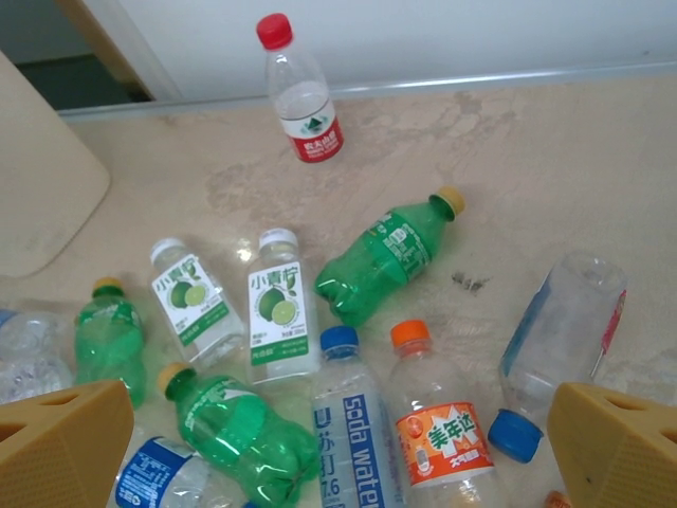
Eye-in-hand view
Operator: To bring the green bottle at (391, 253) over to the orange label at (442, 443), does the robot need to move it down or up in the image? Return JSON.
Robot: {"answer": "down"}
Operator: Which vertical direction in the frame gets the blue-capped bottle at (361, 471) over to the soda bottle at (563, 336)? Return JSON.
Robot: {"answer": "up"}
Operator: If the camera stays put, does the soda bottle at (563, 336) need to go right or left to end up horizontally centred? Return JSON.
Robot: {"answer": "left"}
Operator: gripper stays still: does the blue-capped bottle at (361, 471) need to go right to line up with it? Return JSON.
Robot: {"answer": false}
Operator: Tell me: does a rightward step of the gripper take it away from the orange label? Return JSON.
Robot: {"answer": false}
